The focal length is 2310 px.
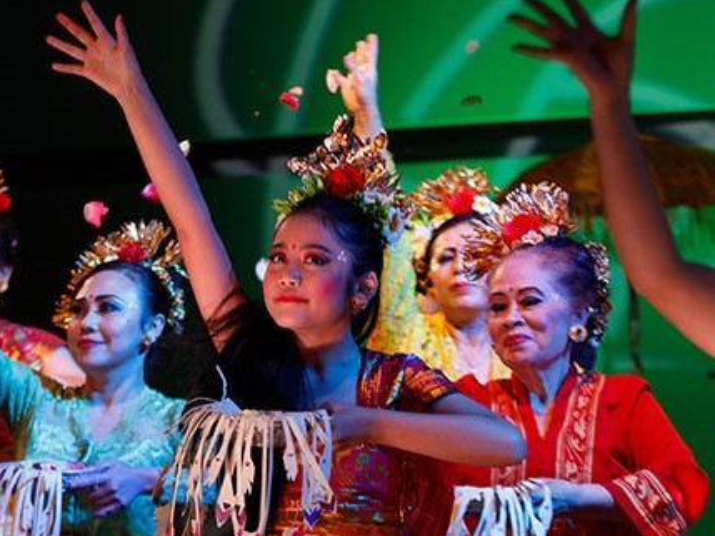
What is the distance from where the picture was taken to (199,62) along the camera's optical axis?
7.84 meters

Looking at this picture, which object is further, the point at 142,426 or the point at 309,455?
the point at 142,426

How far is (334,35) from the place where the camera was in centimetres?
770

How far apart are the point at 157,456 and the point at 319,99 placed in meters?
3.18

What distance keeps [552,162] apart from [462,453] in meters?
3.59

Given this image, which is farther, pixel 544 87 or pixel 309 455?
pixel 544 87

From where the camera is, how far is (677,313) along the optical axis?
9.31 feet

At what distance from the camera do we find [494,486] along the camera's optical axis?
4.08 metres

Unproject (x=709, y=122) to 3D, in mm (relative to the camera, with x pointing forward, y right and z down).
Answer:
(7346, 1097, -453)

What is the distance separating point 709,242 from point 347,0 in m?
1.43

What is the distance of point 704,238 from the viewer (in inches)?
289

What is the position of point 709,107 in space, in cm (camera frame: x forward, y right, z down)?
(730, 109, -50)

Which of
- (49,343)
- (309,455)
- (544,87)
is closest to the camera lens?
(309,455)

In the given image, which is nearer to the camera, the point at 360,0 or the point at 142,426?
the point at 142,426

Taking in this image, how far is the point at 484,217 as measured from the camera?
482 cm

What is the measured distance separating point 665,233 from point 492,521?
136 centimetres

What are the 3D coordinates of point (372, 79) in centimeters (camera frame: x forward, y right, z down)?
(515, 3, -42)

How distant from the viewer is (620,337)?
7705 millimetres

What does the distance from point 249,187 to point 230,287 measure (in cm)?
363

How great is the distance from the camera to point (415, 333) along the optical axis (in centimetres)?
598

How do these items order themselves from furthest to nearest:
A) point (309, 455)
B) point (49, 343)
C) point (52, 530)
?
point (49, 343) > point (52, 530) > point (309, 455)

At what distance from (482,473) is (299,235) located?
70cm

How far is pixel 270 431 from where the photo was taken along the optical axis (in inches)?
146
